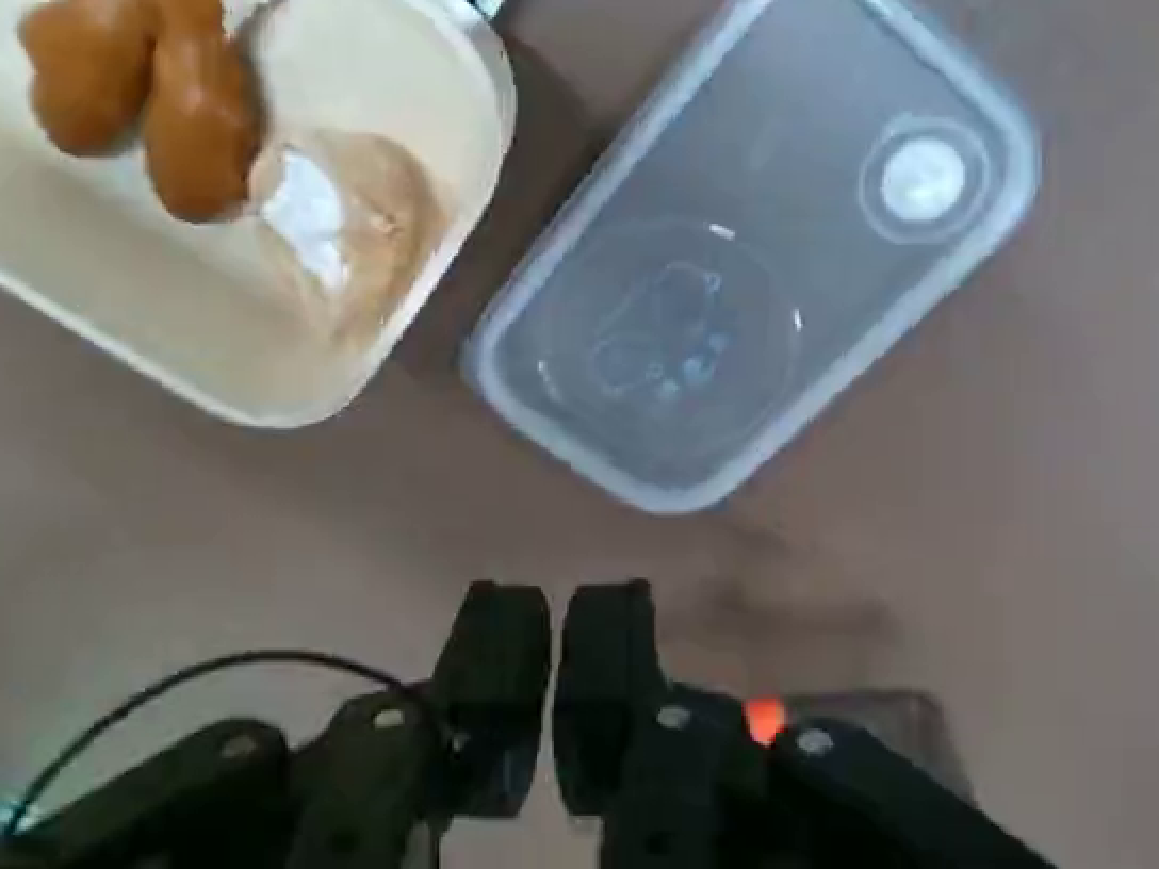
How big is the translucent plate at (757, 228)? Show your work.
Actual size ~ 19.5 cm
Edge pixels: (569, 465), (944, 28)
Size in the image = sqrt((944 - 569)**2 + (465 - 28)**2) = 576 px
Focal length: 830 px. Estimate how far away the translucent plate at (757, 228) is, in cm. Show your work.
Depth = focal length * actual size / size in the image = 830 * 19.5 / 576 = 28.1 cm
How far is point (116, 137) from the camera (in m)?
0.225
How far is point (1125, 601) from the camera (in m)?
0.328
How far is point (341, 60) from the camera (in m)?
0.218
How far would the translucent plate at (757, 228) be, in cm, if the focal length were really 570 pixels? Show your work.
Depth = focal length * actual size / size in the image = 570 * 19.5 / 576 = 19.3 cm
